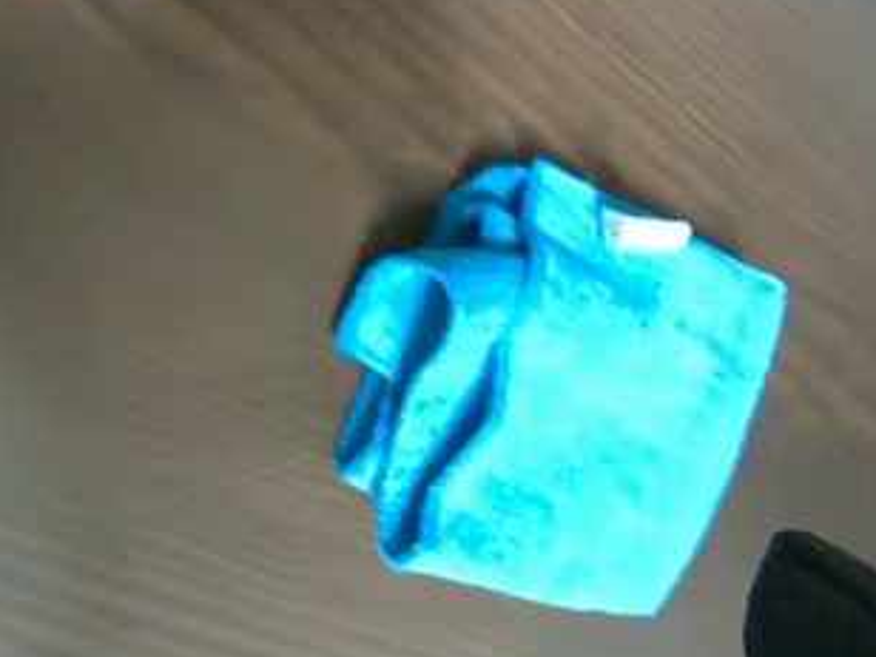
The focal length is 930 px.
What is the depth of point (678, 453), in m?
0.312
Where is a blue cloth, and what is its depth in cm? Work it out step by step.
Pixel: (558, 351)
Edge pixels: (447, 576), (631, 208)
Size in the image = √((631 − 447)² + (576 − 208)²) = 411 px
True size ≈ 13.6 cm
Distance = focal length × true size / size in the image = 930 × 13.6 / 411 = 30.8 cm
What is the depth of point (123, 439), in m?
0.260
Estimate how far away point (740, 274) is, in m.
0.334
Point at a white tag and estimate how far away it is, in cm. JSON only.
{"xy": [635, 234], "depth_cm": 30.7}
